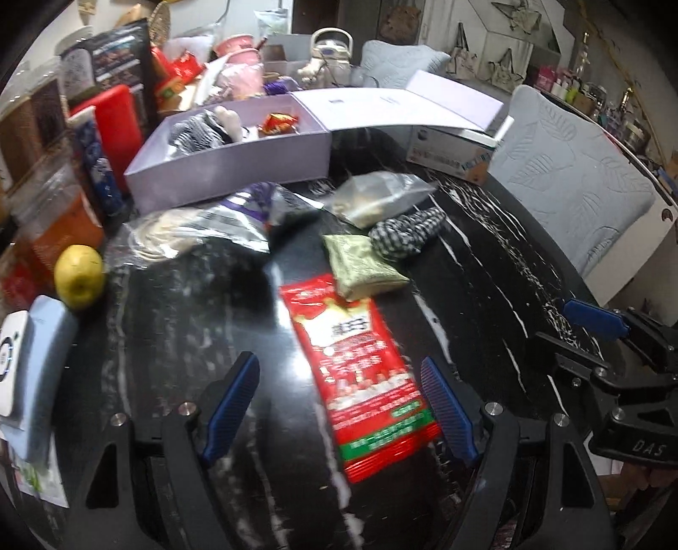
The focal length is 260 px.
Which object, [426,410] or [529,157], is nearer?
[426,410]

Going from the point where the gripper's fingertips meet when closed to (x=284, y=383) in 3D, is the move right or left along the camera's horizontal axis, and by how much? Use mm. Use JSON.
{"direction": "left", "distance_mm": 32}

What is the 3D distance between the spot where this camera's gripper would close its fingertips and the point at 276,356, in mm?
46

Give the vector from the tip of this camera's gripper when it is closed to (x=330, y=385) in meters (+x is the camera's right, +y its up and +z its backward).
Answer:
(-0.004, -0.021, -0.007)

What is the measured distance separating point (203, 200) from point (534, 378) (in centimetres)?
35.7

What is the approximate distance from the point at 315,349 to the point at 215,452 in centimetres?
9.4

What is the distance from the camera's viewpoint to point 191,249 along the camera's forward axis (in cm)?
19.9

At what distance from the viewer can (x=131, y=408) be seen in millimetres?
118

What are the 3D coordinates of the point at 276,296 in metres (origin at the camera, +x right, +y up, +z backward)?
(-0.044, -0.007, -0.182)

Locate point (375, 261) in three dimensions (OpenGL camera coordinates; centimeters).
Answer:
(2.8, 1.8, -18.9)

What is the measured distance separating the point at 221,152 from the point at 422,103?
1.038 ft

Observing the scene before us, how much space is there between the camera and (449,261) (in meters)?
0.22

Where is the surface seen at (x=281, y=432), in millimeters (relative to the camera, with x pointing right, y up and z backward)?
(-32, -83, -128)

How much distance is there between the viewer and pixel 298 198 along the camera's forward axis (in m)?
0.22

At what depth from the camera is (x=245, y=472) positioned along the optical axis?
111 millimetres

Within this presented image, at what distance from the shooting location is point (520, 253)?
0.783ft

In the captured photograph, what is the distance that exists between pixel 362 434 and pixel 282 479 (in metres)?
0.05

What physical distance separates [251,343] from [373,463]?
0.343 ft

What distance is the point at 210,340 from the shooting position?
0.514 feet

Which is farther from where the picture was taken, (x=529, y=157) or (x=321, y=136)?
(x=529, y=157)

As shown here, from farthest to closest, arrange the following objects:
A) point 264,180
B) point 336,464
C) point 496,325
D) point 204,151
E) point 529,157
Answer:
point 529,157
point 264,180
point 204,151
point 496,325
point 336,464

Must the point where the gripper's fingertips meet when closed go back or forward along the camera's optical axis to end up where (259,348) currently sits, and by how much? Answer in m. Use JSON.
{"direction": "forward", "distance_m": 0.027}

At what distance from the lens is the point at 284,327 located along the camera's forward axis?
168mm

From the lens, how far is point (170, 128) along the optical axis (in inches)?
12.21

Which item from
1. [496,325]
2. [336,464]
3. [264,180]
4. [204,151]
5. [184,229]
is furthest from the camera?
[264,180]

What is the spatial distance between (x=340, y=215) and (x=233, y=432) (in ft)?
0.62

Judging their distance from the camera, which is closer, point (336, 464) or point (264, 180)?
point (336, 464)
